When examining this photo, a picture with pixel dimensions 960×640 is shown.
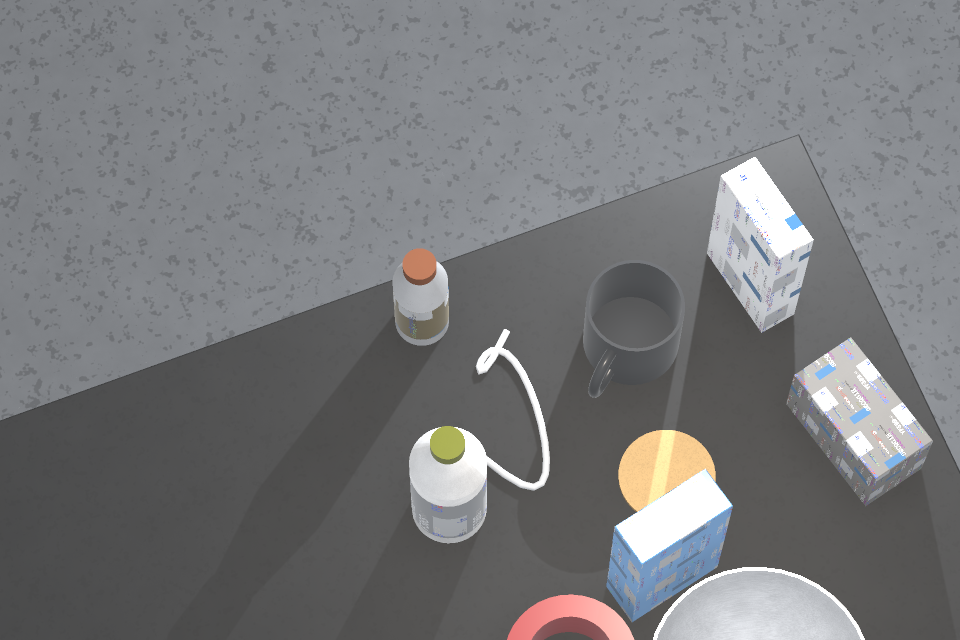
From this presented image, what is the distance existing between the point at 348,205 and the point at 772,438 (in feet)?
3.475

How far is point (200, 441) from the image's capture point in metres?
2.688

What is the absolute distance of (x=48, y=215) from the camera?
3.622 metres

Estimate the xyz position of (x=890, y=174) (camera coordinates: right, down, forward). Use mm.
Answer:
(504, -179, 3644)

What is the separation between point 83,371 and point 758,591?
47.48 inches

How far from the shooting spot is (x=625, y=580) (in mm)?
2554

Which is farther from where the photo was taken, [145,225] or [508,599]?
[145,225]

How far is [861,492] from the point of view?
265.3 cm

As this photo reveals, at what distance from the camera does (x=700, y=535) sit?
2.504 m

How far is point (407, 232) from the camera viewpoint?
3.614 m

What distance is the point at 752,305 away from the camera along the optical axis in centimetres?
271.0

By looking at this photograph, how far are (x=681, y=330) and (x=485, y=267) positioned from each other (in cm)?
20.0

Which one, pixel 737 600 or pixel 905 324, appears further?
pixel 905 324

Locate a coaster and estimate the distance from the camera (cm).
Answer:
(660, 466), 267.6 cm

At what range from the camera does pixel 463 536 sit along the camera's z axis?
104.04 inches

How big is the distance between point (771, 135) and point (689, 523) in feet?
4.148

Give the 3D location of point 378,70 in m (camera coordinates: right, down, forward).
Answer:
(-0.126, -0.311, 3.697)
